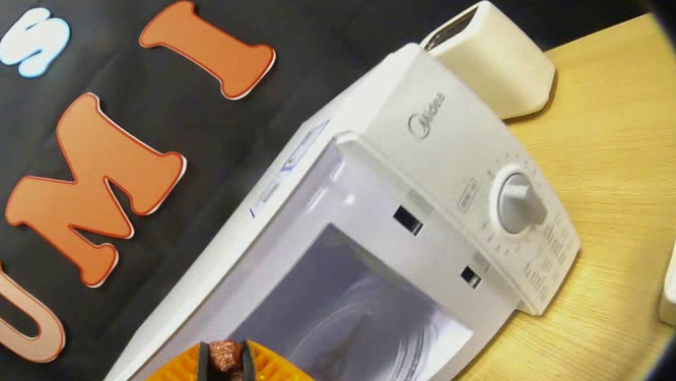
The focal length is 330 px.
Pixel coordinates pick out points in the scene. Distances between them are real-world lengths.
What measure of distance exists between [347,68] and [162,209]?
0.52 meters

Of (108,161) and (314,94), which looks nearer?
(108,161)

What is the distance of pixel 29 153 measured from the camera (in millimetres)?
447

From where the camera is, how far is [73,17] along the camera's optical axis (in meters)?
0.47

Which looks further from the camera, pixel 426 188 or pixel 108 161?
pixel 108 161

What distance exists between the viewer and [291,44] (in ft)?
2.10

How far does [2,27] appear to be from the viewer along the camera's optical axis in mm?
401

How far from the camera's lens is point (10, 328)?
16.81 inches

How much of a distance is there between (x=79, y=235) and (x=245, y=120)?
0.43 m

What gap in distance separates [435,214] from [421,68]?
88 millimetres

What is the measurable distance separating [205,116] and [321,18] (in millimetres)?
380

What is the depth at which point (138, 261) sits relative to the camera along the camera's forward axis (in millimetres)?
534

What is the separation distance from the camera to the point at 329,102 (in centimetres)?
66.1

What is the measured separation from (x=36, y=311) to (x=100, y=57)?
0.70 metres

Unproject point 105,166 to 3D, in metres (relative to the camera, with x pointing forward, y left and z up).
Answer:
(0.504, 0.441, 0.059)

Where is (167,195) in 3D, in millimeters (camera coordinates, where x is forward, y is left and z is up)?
(553, 320, -10)

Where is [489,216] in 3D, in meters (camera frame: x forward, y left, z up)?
(0.180, -0.093, -0.016)

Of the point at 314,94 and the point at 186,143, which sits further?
the point at 314,94

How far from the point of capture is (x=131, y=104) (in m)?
0.53

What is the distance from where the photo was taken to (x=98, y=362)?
0.51m

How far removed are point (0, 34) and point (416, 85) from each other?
1.00m
